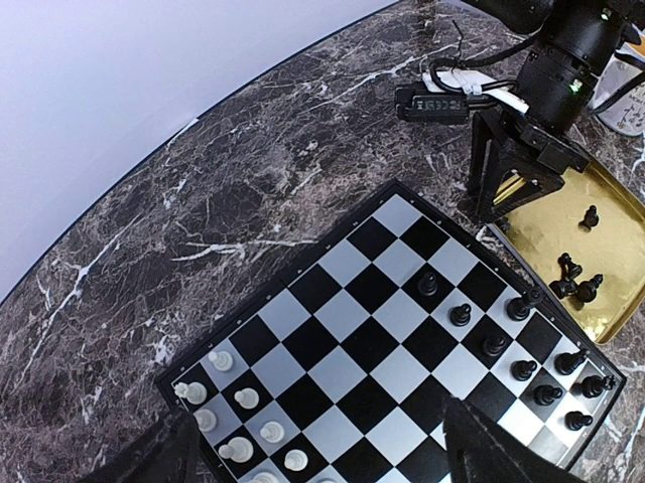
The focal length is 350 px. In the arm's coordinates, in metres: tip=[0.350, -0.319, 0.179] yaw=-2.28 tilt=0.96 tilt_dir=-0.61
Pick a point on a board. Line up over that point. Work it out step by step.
Board: at (353, 359)
Going straight down, the gripper lands at: (351, 426)
Offset right in the picture: about 0.002 m
Offset up in the picture: about 0.049 m
Picture right, in the arm's axes = (cos(yaw), sin(yaw)) = (cos(-2.28), sin(-2.28)) = (-0.651, -0.759)
Picture up, in the arm's axes = (-sin(yaw), cos(yaw)) = (0.759, -0.651)
Move = offset right * picture right + offset up * picture up = 0.002 * (-0.651, -0.759) + 0.049 * (0.759, -0.651) = (0.036, -0.033) m
Target = tip + move = (0.350, -0.319) + (0.036, -0.033) = (0.386, -0.352) m
Length of the move = sqrt(0.036^2 + (-0.033)^2) = 0.049 m
Lined up before moving (within 0.02 m)? 0.049 >= 0.02, so no
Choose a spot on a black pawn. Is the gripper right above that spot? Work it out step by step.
Black pawn: at (576, 420)
Going straight down, the gripper lands at: (351, 426)
Offset right in the picture: about 0.168 m
Offset up in the picture: about -0.023 m
Picture right, in the arm's axes = (cos(yaw), sin(yaw)) = (cos(-2.28), sin(-2.28)) = (-0.651, -0.759)
Picture up, in the arm's axes = (-sin(yaw), cos(yaw)) = (0.759, -0.651)
Move = offset right * picture right + offset up * picture up = 0.168 * (-0.651, -0.759) + (-0.023) * (0.759, -0.651) = (-0.127, -0.113) m
Target = tip + move = (0.350, -0.319) + (-0.127, -0.113) = (0.223, -0.432) m
Length of the move = sqrt((-0.127)^2 + (-0.113)^2) = 0.170 m
Lined up (within 0.02 m)? 0.170 >= 0.02, so no
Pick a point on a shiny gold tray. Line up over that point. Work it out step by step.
Shiny gold tray: at (545, 230)
Going straight down, the gripper lands at: (351, 426)
Offset right in the picture: about 0.194 m
Offset up in the picture: about 0.148 m
Picture right, in the arm's axes = (cos(yaw), sin(yaw)) = (cos(-2.28), sin(-2.28)) = (-0.651, -0.759)
Picture up, in the arm's axes = (-sin(yaw), cos(yaw)) = (0.759, -0.651)
Move = offset right * picture right + offset up * picture up = 0.194 * (-0.651, -0.759) + 0.148 * (0.759, -0.651) = (-0.014, -0.244) m
Target = tip + move = (0.350, -0.319) + (-0.014, -0.244) = (0.336, -0.563) m
Length of the move = sqrt((-0.014)^2 + (-0.244)^2) = 0.244 m
Lined up before moving (within 0.02 m)? 0.244 >= 0.02, so no
